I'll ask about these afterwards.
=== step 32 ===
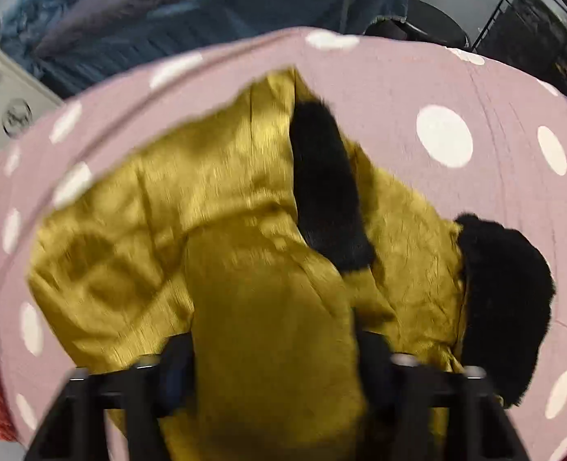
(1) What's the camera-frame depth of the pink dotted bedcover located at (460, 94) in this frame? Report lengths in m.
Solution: 0.207 metres
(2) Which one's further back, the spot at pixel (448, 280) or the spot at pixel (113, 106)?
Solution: the spot at pixel (113, 106)
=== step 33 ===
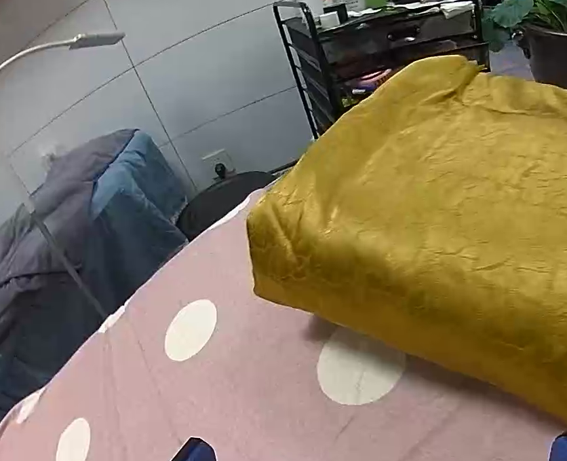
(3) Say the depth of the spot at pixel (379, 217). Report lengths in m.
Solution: 0.209 metres
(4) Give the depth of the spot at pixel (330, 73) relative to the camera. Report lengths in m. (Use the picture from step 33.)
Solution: 0.735 metres
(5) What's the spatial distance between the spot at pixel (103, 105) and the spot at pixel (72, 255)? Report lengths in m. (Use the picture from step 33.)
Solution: 0.701 metres
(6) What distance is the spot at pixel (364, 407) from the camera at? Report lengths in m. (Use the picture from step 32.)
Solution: 0.065 metres
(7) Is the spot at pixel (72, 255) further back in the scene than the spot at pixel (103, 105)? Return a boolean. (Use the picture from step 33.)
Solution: false
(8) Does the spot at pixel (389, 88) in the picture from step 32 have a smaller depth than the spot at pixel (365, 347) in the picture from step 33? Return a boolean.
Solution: true
